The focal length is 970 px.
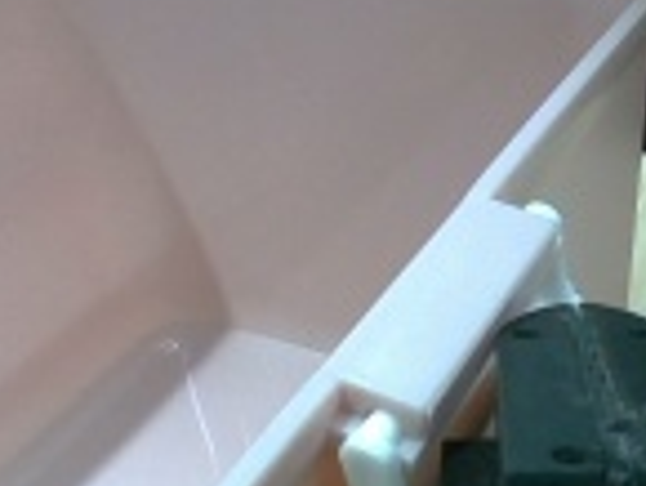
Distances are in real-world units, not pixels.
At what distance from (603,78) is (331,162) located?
0.375ft

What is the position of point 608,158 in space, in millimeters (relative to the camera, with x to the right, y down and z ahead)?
(48, -14, 158)

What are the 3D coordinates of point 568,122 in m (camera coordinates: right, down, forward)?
(0.032, -0.016, 0.124)

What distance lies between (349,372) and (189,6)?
0.17 metres

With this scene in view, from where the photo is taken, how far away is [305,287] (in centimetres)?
27.4

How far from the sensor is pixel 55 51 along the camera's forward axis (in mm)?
259

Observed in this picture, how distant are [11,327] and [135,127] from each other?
6.1cm

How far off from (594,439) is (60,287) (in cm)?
21.9

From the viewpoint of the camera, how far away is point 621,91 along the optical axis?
6.06 inches

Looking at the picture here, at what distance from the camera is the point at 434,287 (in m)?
0.09

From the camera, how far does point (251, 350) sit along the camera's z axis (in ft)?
0.95

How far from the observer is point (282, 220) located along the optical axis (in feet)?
0.87

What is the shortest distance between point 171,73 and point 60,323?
2.93 inches

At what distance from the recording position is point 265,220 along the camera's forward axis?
26.8 cm

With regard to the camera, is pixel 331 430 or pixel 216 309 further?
pixel 216 309

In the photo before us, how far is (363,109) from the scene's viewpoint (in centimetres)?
22.9

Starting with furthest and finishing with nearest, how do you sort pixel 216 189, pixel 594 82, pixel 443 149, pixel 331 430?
pixel 216 189 > pixel 443 149 > pixel 594 82 > pixel 331 430

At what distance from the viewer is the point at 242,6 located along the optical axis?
9.11 inches

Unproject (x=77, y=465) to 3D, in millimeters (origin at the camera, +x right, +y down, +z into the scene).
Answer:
(-63, 59, 264)

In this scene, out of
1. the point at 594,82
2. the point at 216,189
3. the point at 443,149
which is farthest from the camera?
the point at 216,189

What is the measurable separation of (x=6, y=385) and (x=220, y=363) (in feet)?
0.19

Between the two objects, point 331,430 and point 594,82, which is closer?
point 331,430
